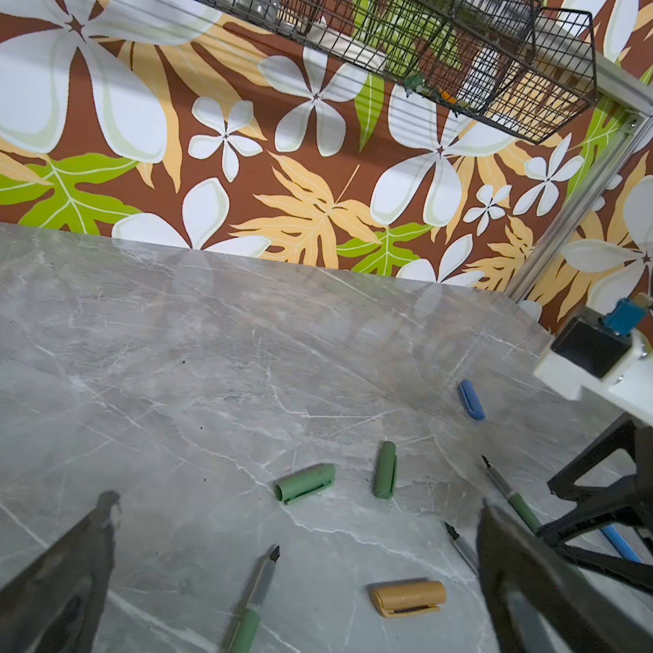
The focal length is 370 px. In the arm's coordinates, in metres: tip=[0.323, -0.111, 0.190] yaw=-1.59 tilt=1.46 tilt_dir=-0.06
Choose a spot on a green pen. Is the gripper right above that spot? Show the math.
Green pen: at (255, 598)
Where the gripper would land: below the image
Error right in the image ~ 0.031 m
Error up in the image ~ 0.056 m
Image right, in the arm's axes = (cos(yaw), sin(yaw)) = (cos(-1.59), sin(-1.59)) = (-0.019, -1.000)
Image up, in the arm's axes = (-sin(yaw), cos(yaw)) = (1.000, -0.019)
Move = error right * image right + error up * image up = 0.031 * (-0.019, -1.000) + 0.056 * (1.000, -0.019) = (0.055, -0.032) m
Target = tip + move = (0.323, -0.111) + (0.055, -0.032) = (0.378, -0.143) m
Distance to move = sqrt(0.055**2 + (-0.032)**2) = 0.064 m
Lined up (within 0.02 m)? 0.064 >= 0.02, so no
